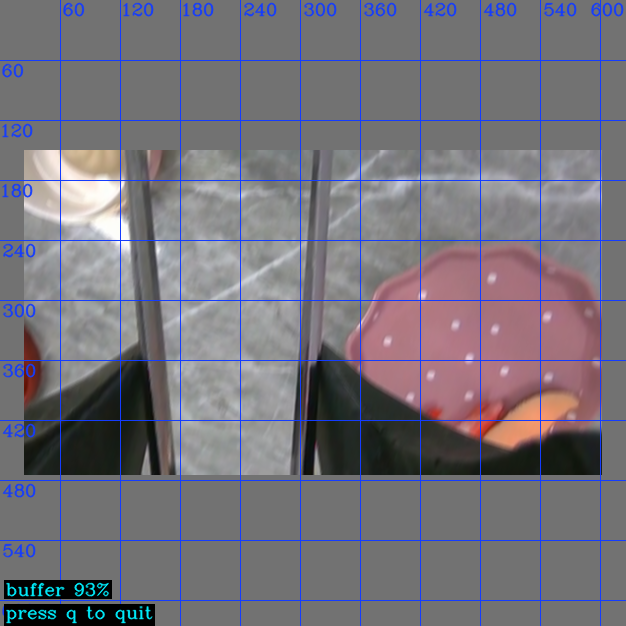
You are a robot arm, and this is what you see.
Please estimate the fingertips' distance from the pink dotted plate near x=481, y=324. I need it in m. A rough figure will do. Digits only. 0.28
